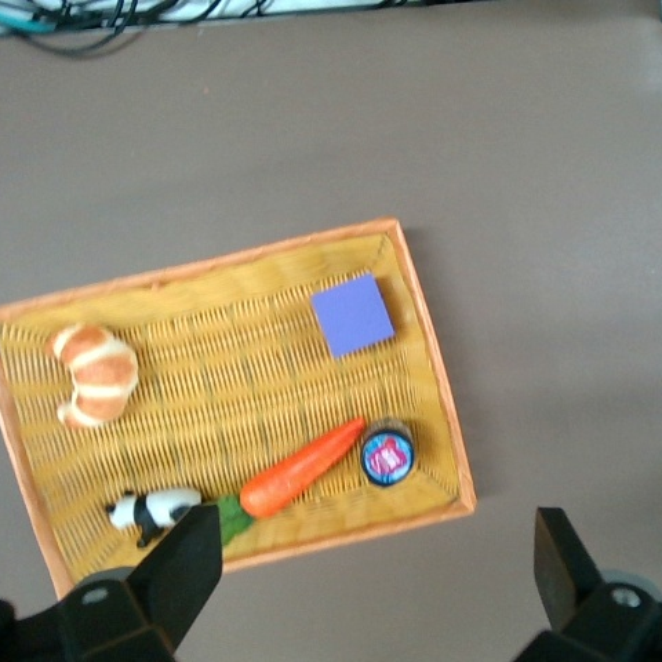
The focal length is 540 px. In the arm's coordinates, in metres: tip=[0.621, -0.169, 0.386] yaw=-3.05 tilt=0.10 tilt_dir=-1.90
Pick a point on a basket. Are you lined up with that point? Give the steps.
Basket: pixel (243, 385)
Going straight down, the gripper lands at: (386, 400)
Gap right in the image ≈ -0.145 m
Gap up in the image ≈ 0.018 m
Image right, in the arm's axes = (cos(yaw), sin(yaw)) = (cos(-3.05), sin(-3.05)) = (-0.996, -0.091)
Image up, in the arm's axes = (-sin(yaw), cos(yaw)) = (0.091, -0.996)
Move = gap right * image right + gap up * image up = -0.145 * (-0.996, -0.091) + 0.018 * (0.091, -0.996) = (0.146, -0.005) m
Goal = tip + move = (0.621, -0.169) + (0.146, -0.005) = (0.767, -0.174) m
Distance to move = sqrt(0.146^2 + (-0.005)^2) = 0.146 m
Lined up (within 0.02 m)? 0.146 >= 0.02, so no
